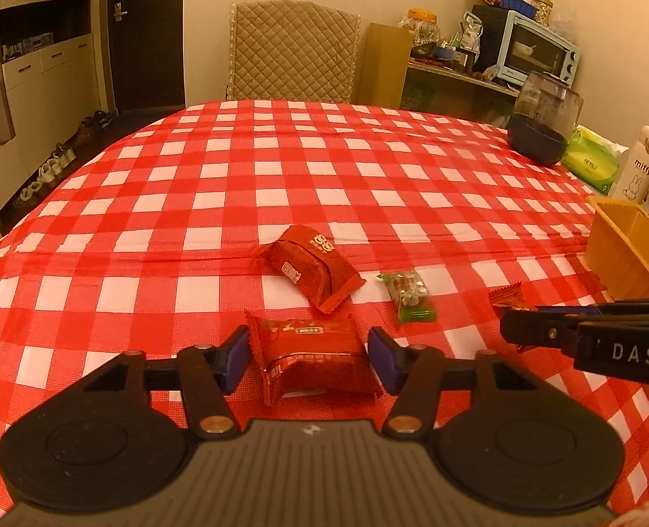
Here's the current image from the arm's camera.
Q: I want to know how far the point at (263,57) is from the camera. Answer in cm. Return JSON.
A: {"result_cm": 86.8}
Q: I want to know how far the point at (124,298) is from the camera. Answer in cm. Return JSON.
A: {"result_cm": 17.6}
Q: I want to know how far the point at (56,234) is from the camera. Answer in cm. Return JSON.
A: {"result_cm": 20.2}
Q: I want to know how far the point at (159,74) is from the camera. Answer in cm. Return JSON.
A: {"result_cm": 219.6}
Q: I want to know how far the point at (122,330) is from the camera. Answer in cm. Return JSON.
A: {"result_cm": 16.1}
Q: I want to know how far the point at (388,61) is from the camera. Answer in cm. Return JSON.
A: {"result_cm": 90.6}
